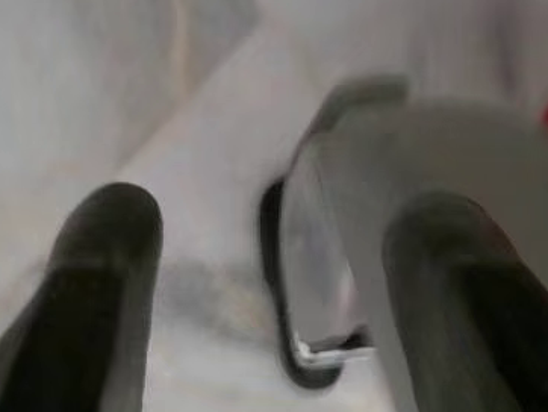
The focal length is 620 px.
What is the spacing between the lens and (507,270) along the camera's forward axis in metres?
0.08

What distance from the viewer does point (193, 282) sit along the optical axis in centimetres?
58.6

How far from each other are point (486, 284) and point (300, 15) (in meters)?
0.55

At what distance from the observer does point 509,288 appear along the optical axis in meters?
0.07

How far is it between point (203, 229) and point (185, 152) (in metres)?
0.08

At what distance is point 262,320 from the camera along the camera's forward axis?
587mm

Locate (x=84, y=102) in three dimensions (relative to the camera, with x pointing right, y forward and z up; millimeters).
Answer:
(-184, 582, 100)

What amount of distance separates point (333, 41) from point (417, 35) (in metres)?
0.08

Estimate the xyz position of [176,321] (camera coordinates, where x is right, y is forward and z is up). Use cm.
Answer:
(-9.4, 58.5, -11.2)

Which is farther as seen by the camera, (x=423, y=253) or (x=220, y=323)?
(x=220, y=323)

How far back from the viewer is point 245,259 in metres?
0.59

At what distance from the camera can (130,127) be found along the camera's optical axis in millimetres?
584

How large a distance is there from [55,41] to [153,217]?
541 mm

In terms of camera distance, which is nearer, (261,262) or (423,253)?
(423,253)

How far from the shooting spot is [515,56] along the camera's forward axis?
23.43 inches

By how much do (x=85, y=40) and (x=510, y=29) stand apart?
405mm

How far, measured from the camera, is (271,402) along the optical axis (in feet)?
1.93

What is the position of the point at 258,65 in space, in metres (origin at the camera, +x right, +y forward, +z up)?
(-0.016, 0.587, 0.133)

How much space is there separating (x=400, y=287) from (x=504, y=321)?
0.03 metres

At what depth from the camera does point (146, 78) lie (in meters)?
0.58
